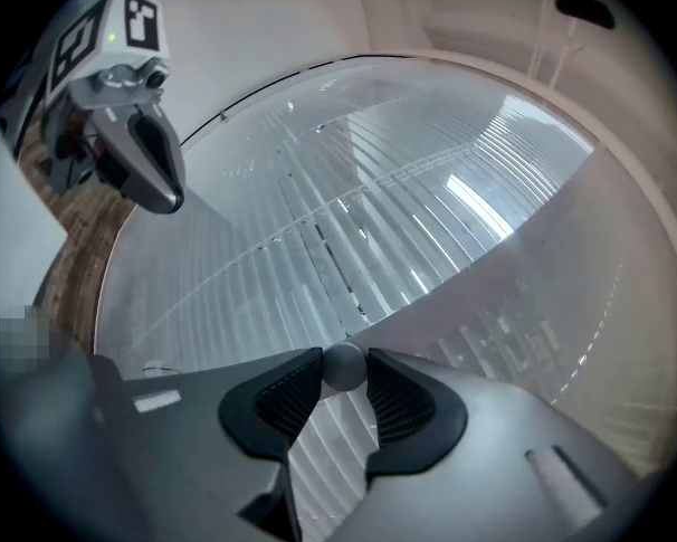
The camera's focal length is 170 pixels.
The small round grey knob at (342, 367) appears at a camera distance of 9.9 cm.
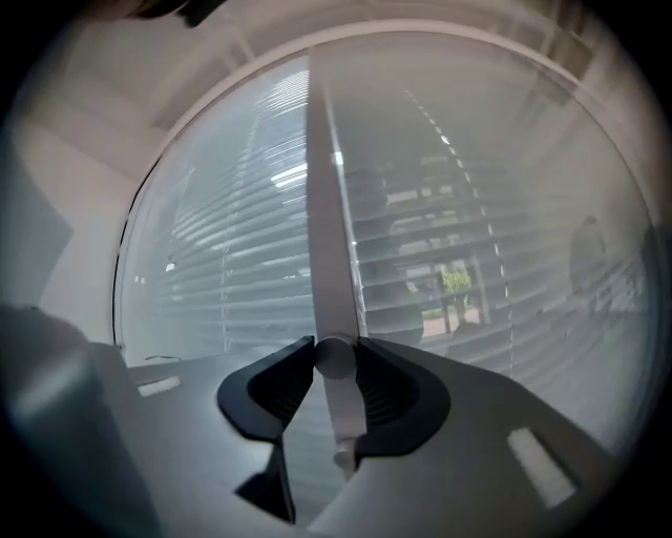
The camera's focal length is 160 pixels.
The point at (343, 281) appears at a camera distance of 11.0 cm.
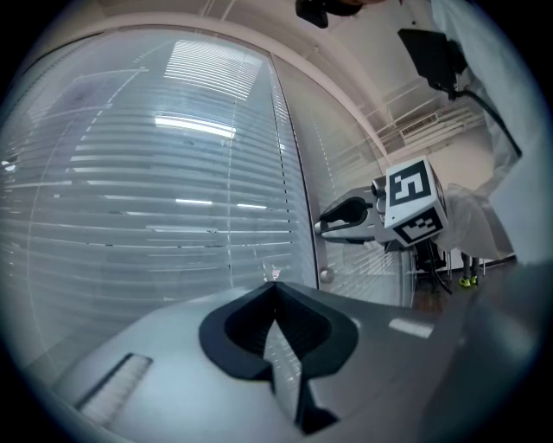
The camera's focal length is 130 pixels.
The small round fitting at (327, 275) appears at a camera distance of 22.1 cm.
